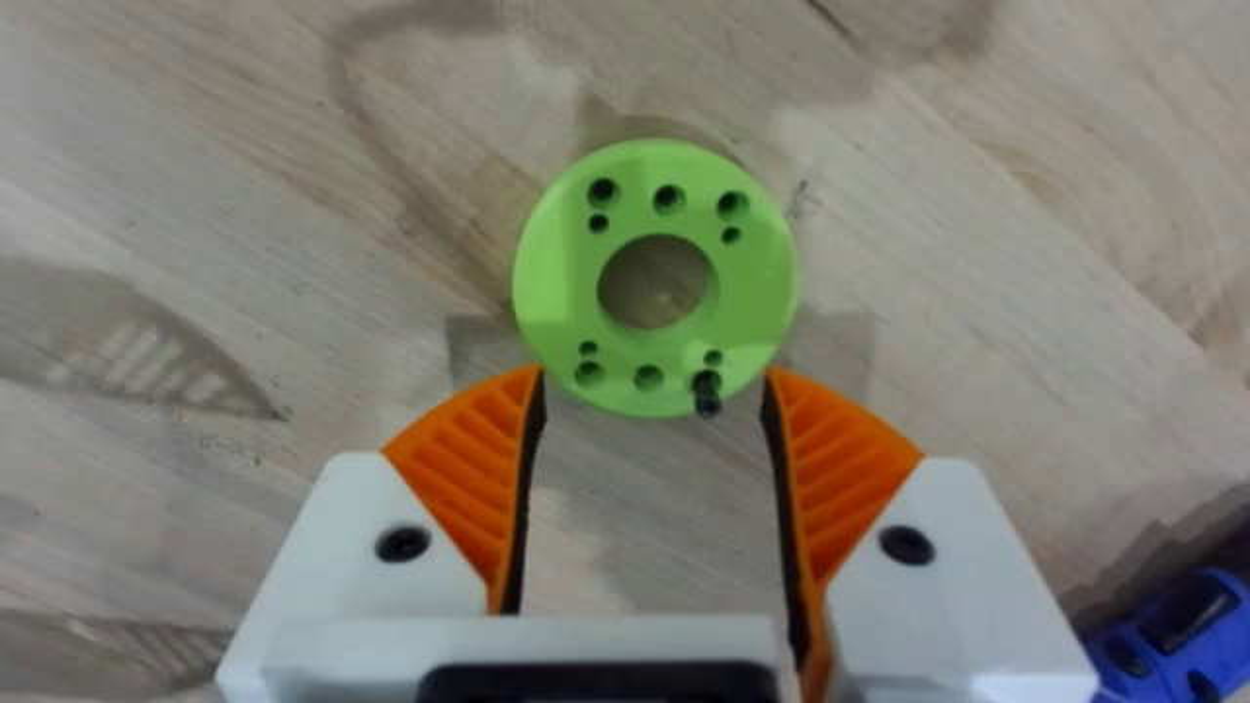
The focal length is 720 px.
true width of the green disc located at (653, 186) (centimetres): 8.4
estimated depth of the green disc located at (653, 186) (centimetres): 20.3
